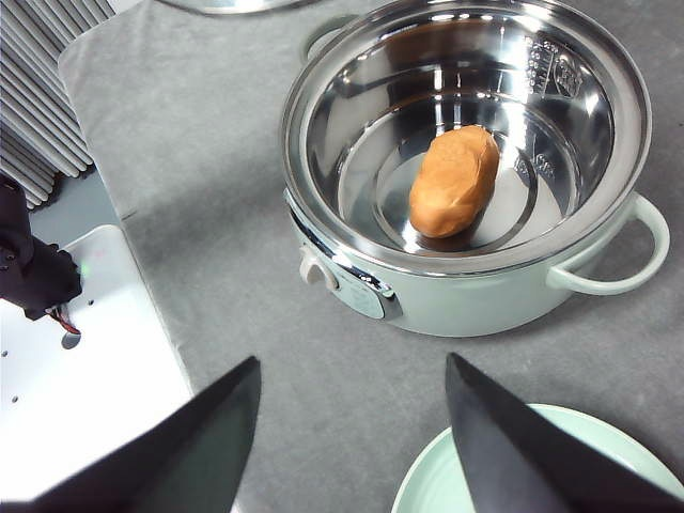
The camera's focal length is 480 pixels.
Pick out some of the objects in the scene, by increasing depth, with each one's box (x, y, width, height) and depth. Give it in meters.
- orange bread roll: [409, 125, 90, 113]; 0.339 m
- light green plate: [391, 404, 293, 109]; 0.343 m
- light green electric pot: [282, 0, 387, 337]; 0.352 m

